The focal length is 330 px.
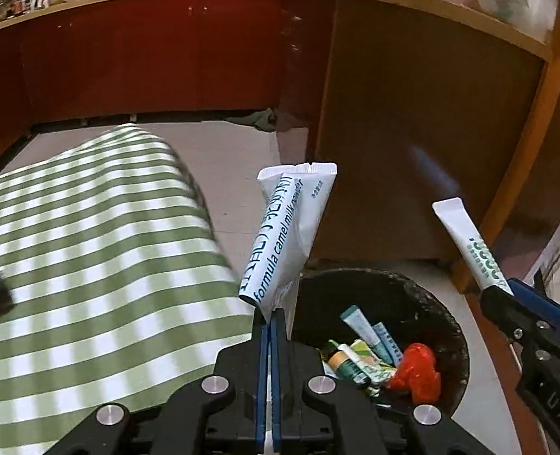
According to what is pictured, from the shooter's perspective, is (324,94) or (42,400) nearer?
(42,400)

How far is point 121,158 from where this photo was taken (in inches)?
12.24

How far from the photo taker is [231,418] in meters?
0.070

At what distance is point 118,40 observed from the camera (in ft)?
4.456

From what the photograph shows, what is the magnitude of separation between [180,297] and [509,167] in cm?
88.1

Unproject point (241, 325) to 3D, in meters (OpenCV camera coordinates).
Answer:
(-0.022, 0.056, 0.185)

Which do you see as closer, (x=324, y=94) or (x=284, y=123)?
(x=324, y=94)

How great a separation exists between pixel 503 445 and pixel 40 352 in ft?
3.112

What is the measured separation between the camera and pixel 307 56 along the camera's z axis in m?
0.753

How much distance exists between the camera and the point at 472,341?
81.6 cm

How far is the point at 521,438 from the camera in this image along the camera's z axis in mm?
568

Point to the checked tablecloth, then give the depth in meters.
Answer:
(80, 266), 0.201 meters

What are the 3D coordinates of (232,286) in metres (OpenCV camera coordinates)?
(-0.030, 0.037, 0.211)

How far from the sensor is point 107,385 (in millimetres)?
142

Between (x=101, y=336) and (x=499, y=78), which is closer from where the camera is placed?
(x=101, y=336)

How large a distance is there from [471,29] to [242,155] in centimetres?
111.2

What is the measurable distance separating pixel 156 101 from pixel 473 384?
6.075ft

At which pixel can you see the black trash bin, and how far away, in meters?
[444,317], 0.338 meters

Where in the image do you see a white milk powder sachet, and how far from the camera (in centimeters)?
(289, 239), 12.9 centimeters

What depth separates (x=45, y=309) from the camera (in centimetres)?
16.9
